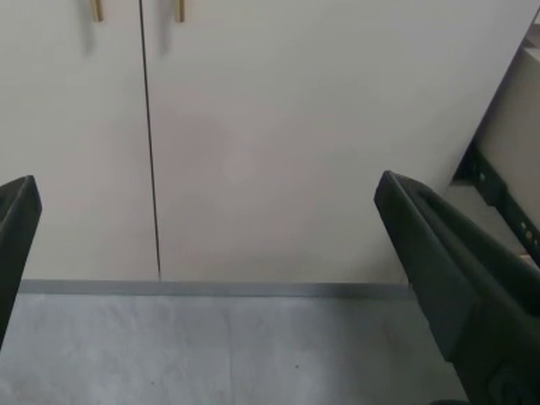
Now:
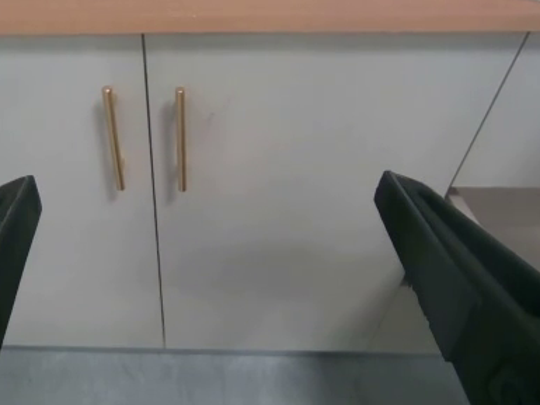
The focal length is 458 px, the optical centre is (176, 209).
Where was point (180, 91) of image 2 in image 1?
out of view
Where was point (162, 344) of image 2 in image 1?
[157, 275]
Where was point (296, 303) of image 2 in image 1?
[320, 214]
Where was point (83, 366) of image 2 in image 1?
[65, 310]
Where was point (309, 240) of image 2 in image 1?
[340, 114]
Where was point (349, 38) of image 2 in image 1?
out of view
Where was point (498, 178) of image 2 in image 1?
out of view
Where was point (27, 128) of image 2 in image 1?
out of view
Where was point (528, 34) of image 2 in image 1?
out of view
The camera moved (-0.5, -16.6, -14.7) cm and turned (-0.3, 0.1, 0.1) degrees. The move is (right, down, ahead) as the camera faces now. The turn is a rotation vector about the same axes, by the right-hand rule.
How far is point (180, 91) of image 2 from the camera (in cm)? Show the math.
Match in image 1: out of view, so can't triangulate
Estimated depth ≈ 50.2 cm
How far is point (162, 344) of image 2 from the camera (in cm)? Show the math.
Match in image 1: (157, 275)
Lens distortion: small
Corrected for the turn = (157, 275) rotated by (0.3, -0.1, -0.1) degrees = (156, 273)
Disparity in y = 273 − 344 = -71 px
Pixels from centre = 273 − 209 = 64 px
Depth = (focal length × move down − pixels from centre × move ahead) / disparity = (458 × (-16.6) − 64 × (-14.7)) / (-71) = (-7602.8 − (-940.8)) / (-71) = -6662 / (-71) = 93.8 cm
